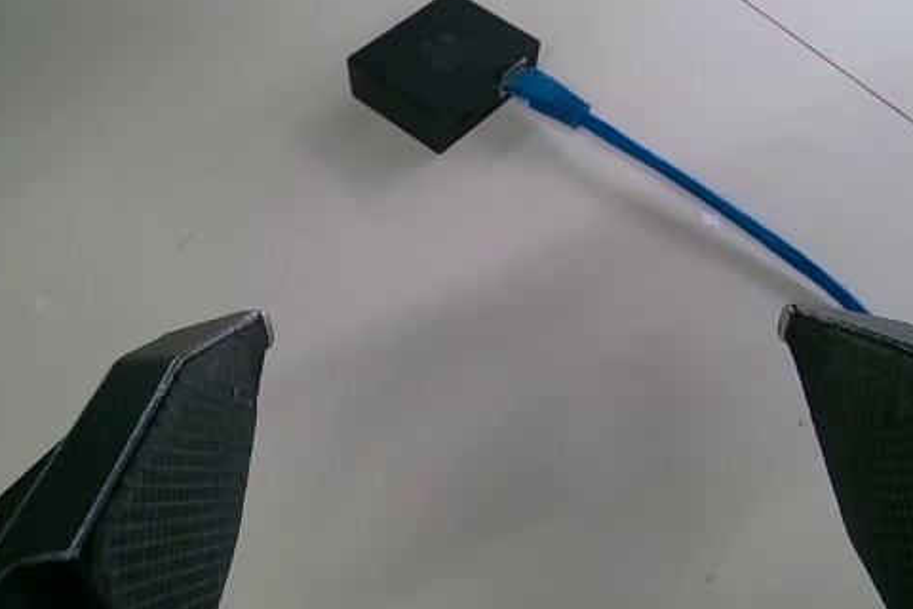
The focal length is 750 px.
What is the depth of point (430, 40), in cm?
26.0
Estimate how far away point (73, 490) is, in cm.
6.1
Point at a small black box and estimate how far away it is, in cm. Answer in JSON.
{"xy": [432, 71], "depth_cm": 25.2}
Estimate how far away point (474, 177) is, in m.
0.251
